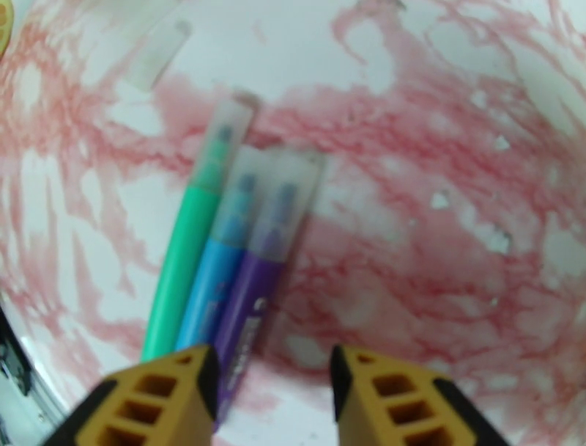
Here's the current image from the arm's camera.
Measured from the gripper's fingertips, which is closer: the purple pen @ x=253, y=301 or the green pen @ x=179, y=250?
purple pen
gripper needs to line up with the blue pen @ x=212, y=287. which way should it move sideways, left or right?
left
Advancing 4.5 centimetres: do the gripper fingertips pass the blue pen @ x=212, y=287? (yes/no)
Yes
